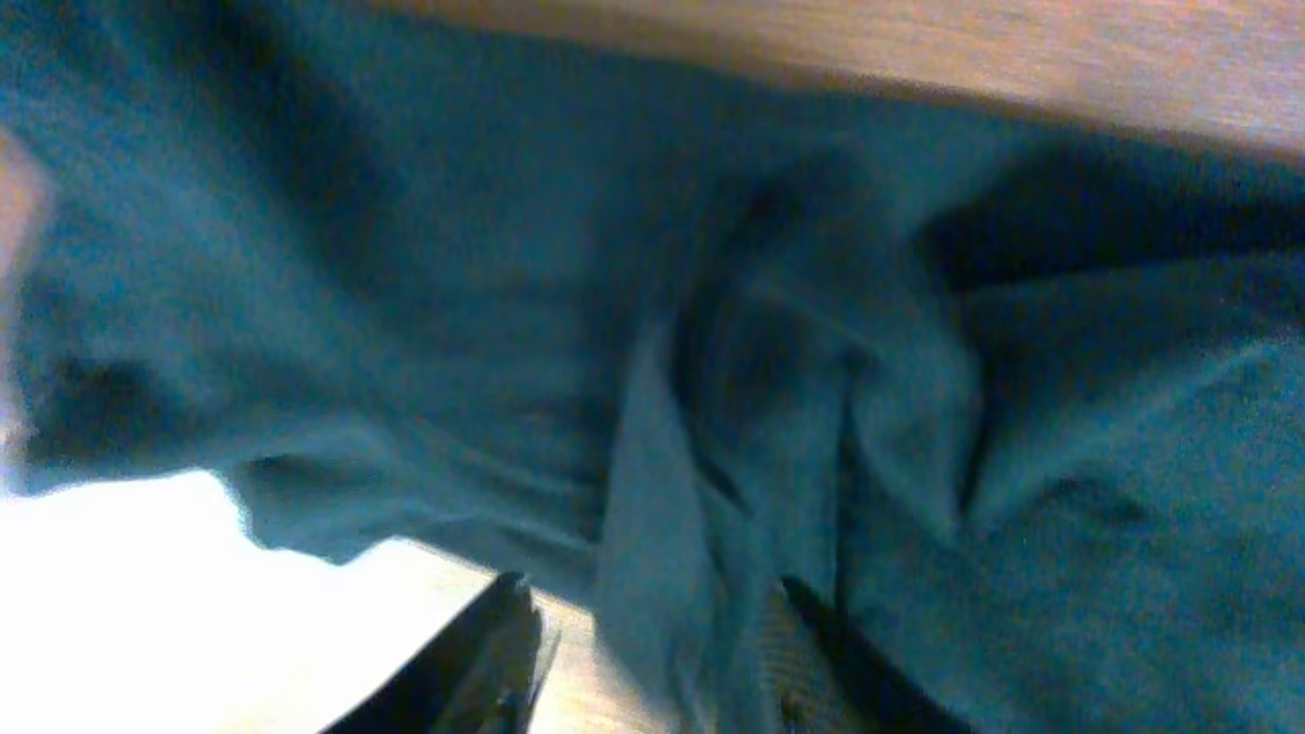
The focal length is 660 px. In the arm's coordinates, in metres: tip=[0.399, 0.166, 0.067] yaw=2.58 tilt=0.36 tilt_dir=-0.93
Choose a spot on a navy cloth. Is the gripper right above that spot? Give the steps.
Navy cloth: pixel (659, 329)
Spot straight below the gripper: (740, 440)
Error right in the picture: about -0.021 m
Error up in the picture: about 0.024 m
Picture right, in the arm's axes = (cos(yaw), sin(yaw)) = (cos(2.58), sin(2.58)) = (-0.846, 0.533)
Picture up, in the arm's axes = (-sin(yaw), cos(yaw)) = (-0.533, -0.846)
Move = error right * picture right + error up * picture up = -0.021 * (-0.846, 0.533) + 0.024 * (-0.533, -0.846) = (0.005, -0.031) m
Goal = tip + move = (0.399, 0.166) + (0.005, -0.031) = (0.404, 0.135) m
Distance to move = sqrt(0.005^2 + (-0.031)^2) = 0.031 m
Lined up (within 0.02 m)? 0.031 >= 0.02, so no
